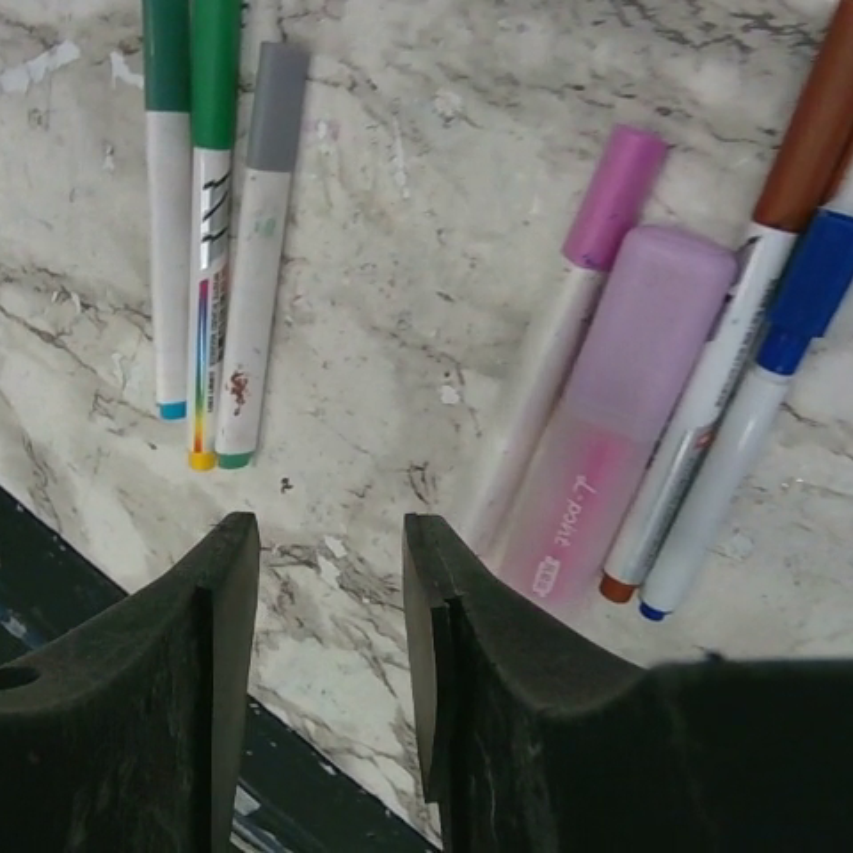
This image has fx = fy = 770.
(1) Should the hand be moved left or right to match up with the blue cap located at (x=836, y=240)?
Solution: That's right.
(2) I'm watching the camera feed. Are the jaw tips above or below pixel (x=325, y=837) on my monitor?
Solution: The jaw tips appear above pixel (x=325, y=837) in the shot.
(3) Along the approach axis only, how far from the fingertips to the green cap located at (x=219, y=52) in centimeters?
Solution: It's 11.9 cm.
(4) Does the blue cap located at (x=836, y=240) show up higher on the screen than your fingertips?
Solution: Yes.
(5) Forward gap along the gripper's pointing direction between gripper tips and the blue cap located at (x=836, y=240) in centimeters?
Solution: Approx. 4.2 cm.
